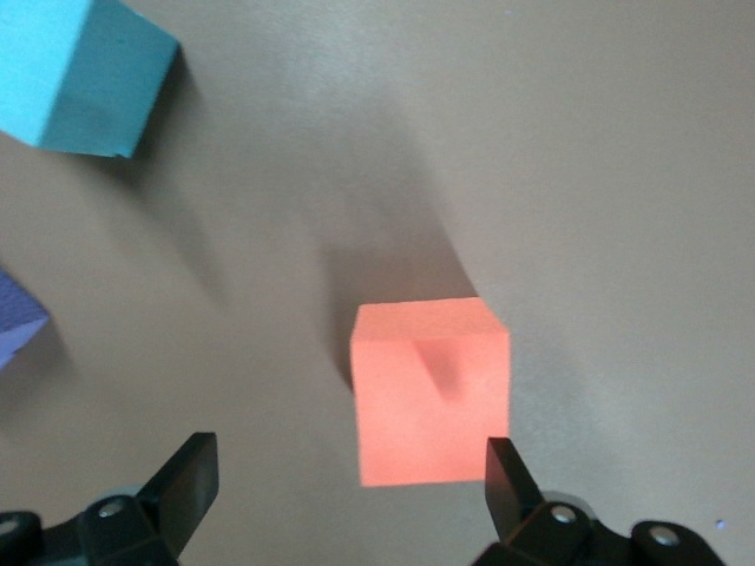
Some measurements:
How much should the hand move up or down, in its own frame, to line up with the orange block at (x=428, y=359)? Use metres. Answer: up: 0.035 metres
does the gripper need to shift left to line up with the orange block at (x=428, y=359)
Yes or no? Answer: no
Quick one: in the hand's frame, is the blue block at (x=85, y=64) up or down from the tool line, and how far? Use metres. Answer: up: 0.142 metres
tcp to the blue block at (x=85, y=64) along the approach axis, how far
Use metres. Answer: 0.009 metres
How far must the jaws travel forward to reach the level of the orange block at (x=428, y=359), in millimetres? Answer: 10 millimetres
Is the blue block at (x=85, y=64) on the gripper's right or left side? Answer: left
